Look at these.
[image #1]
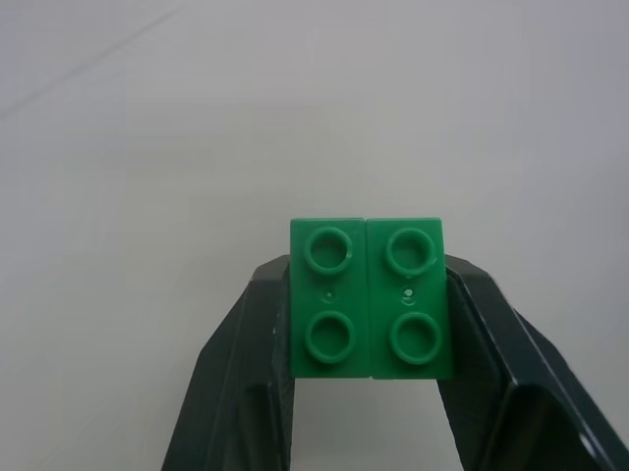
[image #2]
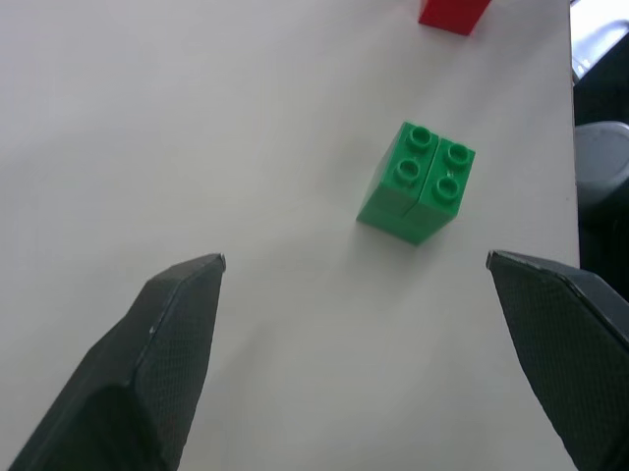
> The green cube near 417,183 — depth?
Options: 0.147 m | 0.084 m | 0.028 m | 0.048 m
0.147 m
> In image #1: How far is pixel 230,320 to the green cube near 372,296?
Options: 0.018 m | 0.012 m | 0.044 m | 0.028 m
0.028 m
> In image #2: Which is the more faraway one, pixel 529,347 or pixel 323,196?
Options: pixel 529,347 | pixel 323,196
pixel 323,196
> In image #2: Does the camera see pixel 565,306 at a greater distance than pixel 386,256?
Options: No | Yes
No
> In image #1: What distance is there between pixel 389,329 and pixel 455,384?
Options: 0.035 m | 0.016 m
0.016 m
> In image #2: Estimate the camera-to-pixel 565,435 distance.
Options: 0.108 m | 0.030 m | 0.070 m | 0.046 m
0.070 m
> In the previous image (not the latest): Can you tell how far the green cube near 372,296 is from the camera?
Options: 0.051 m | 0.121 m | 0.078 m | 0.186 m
0.078 m
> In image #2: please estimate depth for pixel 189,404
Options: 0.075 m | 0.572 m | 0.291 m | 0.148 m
0.075 m
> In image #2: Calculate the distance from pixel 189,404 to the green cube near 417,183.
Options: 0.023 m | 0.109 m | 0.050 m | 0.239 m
0.109 m
